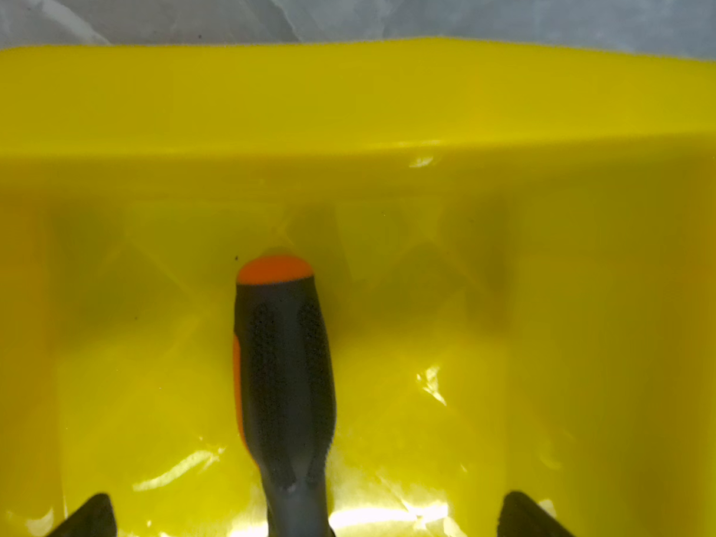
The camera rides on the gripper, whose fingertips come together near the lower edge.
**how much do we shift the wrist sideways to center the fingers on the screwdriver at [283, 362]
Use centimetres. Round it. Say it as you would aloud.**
one centimetre to the left

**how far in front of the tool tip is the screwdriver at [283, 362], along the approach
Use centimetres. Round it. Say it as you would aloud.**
three centimetres

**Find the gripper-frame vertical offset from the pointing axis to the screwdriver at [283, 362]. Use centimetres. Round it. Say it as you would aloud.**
two centimetres up

